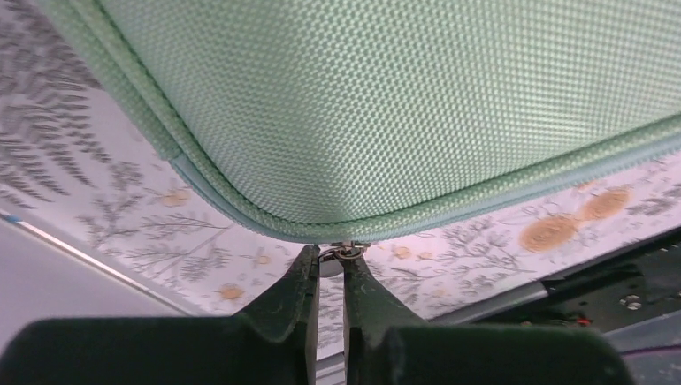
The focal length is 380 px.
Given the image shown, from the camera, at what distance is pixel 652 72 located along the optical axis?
0.093 metres

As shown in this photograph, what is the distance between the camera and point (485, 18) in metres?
0.084

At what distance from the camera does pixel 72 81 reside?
0.174 m

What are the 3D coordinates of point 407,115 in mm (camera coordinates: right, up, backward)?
(16, 18, -92)

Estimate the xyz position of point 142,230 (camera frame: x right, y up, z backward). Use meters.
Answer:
(-0.127, -0.024, -0.240)

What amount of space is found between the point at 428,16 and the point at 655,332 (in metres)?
0.480

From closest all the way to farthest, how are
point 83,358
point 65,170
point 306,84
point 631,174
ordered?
point 83,358 → point 306,84 → point 65,170 → point 631,174

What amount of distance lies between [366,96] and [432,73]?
0.052 ft

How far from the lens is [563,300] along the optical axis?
334mm

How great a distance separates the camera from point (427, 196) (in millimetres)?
105

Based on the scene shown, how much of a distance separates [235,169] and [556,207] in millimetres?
233

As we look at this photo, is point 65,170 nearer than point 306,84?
No

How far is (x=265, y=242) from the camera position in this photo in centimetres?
25.8

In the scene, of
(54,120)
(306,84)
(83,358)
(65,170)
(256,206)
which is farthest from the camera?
(65,170)

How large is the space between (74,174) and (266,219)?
0.158m

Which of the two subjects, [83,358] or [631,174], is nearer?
[83,358]

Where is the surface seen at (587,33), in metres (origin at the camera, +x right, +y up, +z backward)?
(0.056, 0.036, -0.087)

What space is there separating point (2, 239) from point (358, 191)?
0.859 ft

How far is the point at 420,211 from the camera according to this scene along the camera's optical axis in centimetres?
10.6

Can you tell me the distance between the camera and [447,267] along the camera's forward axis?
0.293 m

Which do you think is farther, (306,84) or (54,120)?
(54,120)

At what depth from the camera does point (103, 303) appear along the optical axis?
0.293 metres

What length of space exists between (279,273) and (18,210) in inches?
6.56
